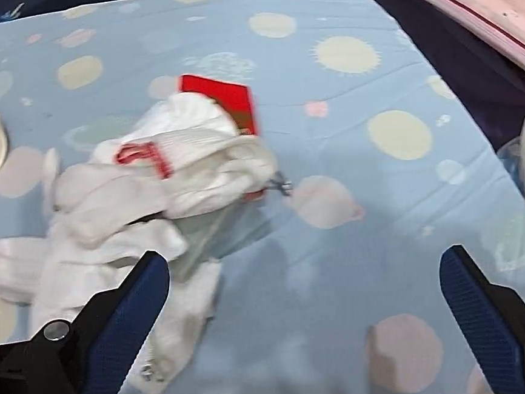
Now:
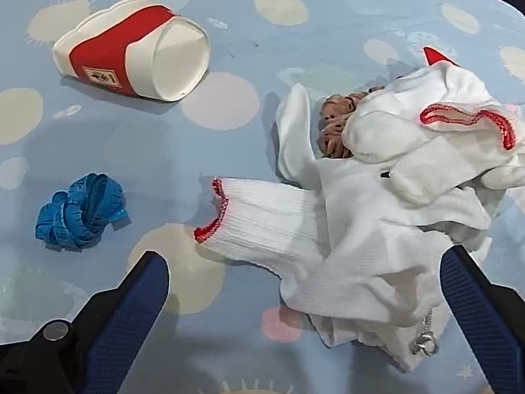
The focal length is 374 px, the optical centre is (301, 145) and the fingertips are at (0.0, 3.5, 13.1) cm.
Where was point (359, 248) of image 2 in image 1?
[48, 289]
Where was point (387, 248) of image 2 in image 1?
[75, 286]
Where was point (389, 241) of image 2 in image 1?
[76, 280]
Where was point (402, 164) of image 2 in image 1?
[78, 211]
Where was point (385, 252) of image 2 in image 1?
[72, 290]
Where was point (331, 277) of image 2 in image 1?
[38, 311]
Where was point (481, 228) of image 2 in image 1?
[165, 258]
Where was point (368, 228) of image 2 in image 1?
[52, 271]
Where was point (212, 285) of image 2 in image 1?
[8, 324]
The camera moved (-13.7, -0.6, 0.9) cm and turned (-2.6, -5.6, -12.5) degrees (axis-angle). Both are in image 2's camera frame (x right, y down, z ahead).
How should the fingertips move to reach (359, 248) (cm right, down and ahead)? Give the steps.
Match in image 1: (48, 289)
Lens distortion: too large to triangulate
Estimated depth ≈ 13.9 cm
Right of the camera ≈ 2.2 cm
Down from the camera ≈ 4.0 cm
Offset = (right, down, depth) - fingertips = (2.2, 4.0, 13.9) - (0.0, 3.5, 13.1) = (2.2, 0.5, 0.8) cm
Is that point where the fingertips would close? maybe
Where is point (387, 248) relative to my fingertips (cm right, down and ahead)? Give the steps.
Match in image 1: (75, 286)
Lens distortion: too large to triangulate
Estimated depth ≈ 14.1 cm
Right of the camera ≈ 3.4 cm
Down from the camera ≈ 4.1 cm
Offset = (right, down, depth) - fingertips = (3.4, 4.1, 14.1) - (0.0, 3.5, 13.1) = (3.4, 0.6, 1.0) cm
Is that point where the fingertips would close? maybe
